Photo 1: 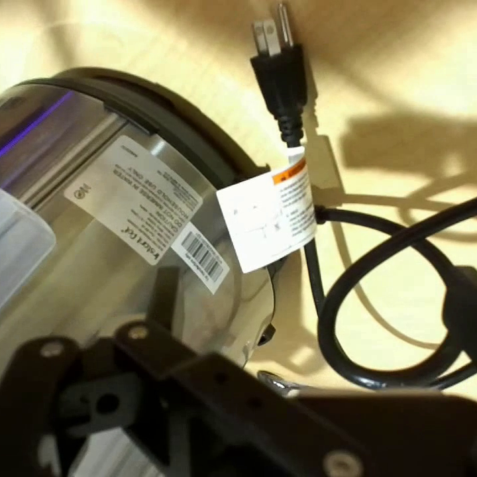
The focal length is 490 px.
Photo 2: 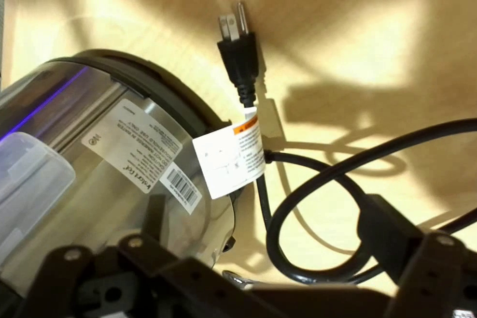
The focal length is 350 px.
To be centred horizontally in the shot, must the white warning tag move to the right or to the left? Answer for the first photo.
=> Right.
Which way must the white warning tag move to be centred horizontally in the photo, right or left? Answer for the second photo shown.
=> Right.
